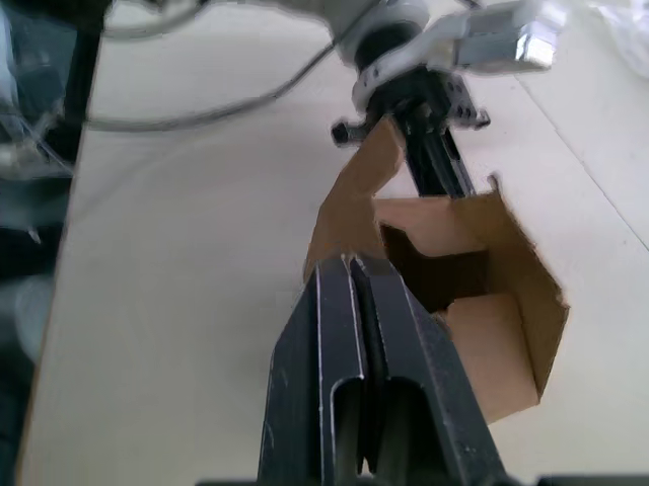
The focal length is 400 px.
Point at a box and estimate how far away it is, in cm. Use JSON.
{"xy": [462, 255], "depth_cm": 14.5}
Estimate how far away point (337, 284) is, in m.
0.075
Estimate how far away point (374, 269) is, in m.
0.078
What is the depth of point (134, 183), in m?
0.266
